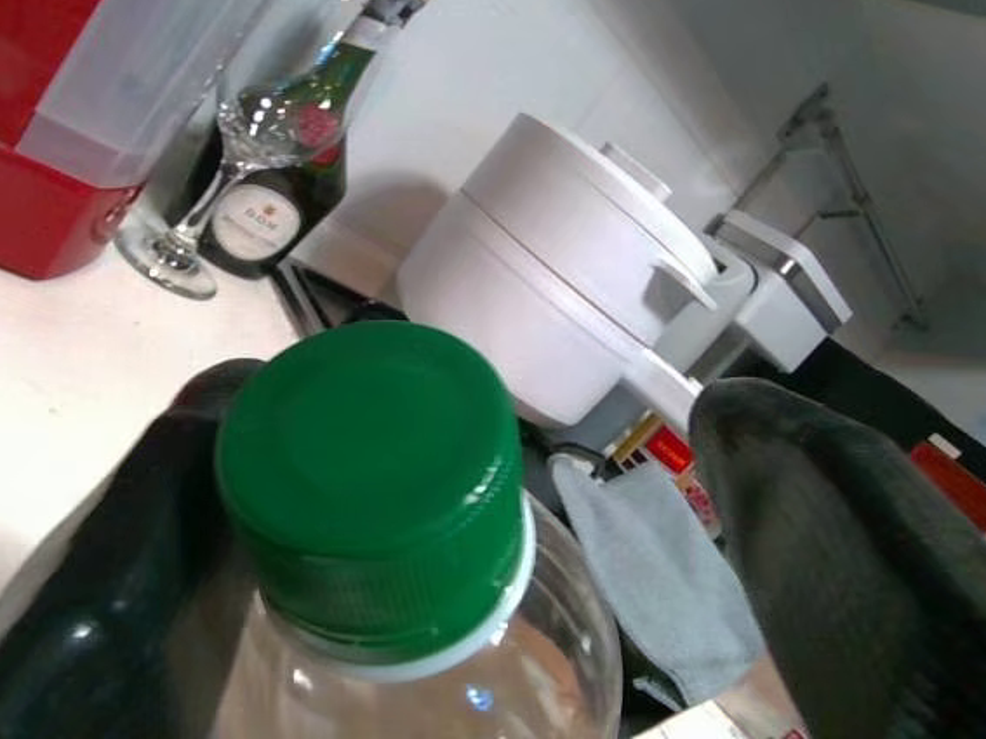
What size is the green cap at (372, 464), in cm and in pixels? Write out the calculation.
Real span ≈ 3.3 cm
Edge pixels: (319, 334), (447, 646)
Apparent span = √((447 - 319)² + (646 - 334)²) = 337 px
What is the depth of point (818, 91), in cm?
82.7
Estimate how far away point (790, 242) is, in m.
0.791
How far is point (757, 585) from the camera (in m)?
0.083
